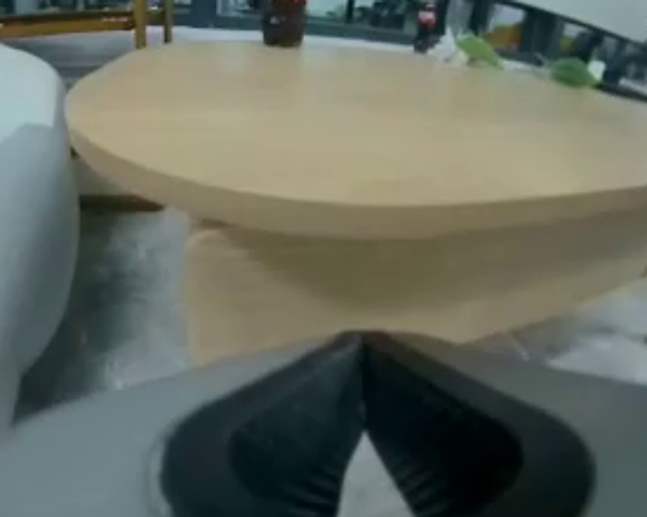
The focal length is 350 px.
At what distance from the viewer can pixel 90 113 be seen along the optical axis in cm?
16.0

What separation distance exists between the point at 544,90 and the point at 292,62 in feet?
1.095

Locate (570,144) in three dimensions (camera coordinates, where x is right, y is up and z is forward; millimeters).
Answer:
(166, 68, 196)

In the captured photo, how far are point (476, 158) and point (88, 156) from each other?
0.605ft

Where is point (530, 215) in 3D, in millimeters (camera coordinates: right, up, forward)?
(89, 15, 138)

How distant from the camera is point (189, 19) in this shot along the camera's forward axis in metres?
1.037

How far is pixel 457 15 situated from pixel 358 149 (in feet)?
5.303

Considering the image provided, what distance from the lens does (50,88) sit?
436mm

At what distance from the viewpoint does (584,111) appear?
30.3 cm

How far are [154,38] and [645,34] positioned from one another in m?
2.644

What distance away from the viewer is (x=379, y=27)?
50.00 inches

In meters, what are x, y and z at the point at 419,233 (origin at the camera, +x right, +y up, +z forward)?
(0.036, 0.008, 0.130)

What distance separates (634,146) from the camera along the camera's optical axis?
21.5cm

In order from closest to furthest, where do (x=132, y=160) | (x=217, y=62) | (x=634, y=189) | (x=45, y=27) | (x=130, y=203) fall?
(x=132, y=160)
(x=634, y=189)
(x=217, y=62)
(x=45, y=27)
(x=130, y=203)

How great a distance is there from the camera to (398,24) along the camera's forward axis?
126.7cm

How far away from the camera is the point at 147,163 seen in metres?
0.124

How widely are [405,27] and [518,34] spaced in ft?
2.430

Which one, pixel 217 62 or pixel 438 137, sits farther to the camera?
pixel 217 62

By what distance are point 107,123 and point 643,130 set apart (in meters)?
0.464

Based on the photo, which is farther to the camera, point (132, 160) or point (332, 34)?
point (332, 34)

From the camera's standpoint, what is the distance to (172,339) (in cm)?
58.5

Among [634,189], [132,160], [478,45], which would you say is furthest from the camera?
[478,45]

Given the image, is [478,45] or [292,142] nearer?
[292,142]
